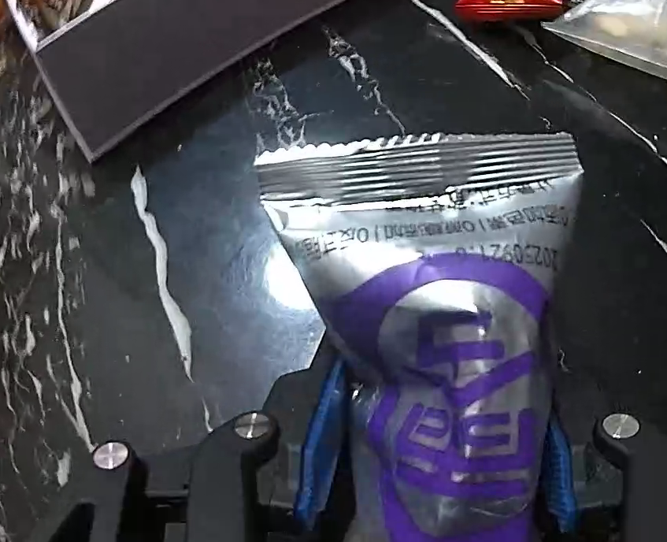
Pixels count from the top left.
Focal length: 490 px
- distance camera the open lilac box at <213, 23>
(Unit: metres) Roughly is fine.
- approx. 0.19 m
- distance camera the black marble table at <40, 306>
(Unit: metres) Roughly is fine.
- approx. 0.15 m
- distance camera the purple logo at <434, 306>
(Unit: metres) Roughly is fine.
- approx. 0.08 m
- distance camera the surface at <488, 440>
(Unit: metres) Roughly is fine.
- approx. 0.07 m
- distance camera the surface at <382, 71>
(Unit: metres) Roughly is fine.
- approx. 0.19 m
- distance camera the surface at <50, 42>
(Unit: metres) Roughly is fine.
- approx. 0.14 m
